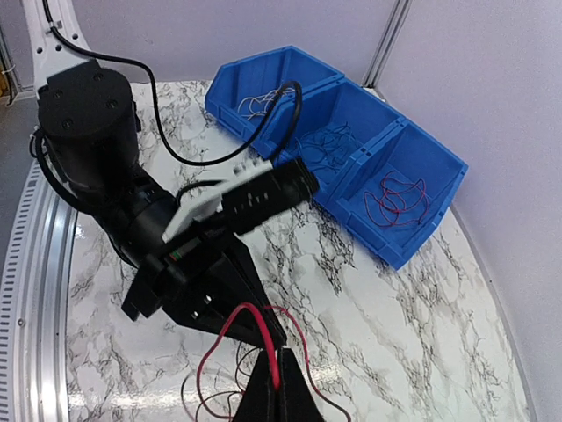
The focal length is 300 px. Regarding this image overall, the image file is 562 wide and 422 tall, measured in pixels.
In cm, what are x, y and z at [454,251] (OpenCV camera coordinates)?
(34.5, 8.0, 50.4)

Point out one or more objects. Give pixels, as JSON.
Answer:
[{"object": "red wire strand", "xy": [230, 322]}]

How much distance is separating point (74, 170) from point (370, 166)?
0.438m

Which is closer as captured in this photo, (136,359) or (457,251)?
(136,359)

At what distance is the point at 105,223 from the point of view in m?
0.198

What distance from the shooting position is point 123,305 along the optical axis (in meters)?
0.180

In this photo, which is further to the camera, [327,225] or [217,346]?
[327,225]

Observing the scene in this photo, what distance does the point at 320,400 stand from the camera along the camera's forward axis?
32.7 centimetres

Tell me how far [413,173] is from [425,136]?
0.088 metres

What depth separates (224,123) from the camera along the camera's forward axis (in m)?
0.547

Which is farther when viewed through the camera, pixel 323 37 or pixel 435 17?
pixel 323 37

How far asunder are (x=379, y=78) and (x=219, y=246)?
82.1 cm

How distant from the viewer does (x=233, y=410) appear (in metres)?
0.305

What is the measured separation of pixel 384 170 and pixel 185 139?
397 mm

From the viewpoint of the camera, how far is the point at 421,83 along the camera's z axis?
64.3cm

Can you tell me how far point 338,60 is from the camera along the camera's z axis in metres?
0.778

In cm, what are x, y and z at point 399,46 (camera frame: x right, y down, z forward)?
(34.2, -44.0, 69.2)

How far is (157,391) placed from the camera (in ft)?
0.984
